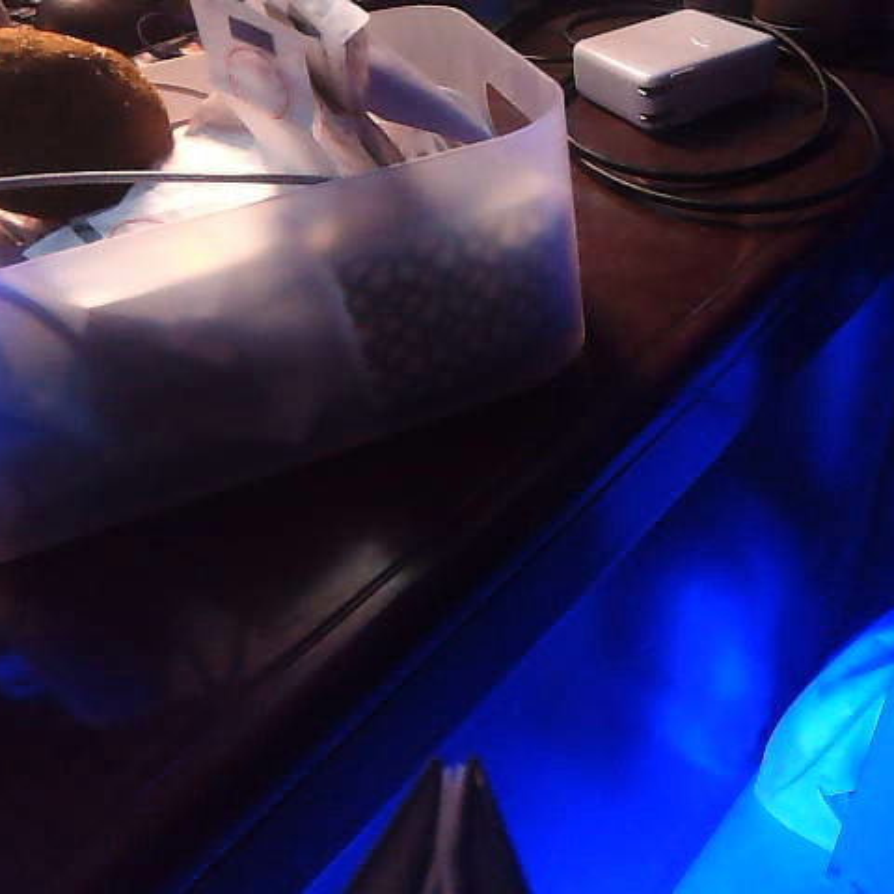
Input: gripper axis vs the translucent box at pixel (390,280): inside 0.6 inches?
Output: no
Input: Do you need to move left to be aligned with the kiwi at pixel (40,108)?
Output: yes
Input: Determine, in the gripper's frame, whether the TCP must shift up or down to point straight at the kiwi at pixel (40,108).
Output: Move up.
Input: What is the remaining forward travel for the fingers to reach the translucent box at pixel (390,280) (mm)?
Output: That'd be 166 millimetres.
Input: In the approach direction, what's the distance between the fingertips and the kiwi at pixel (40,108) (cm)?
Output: About 20.8 centimetres, forward only.
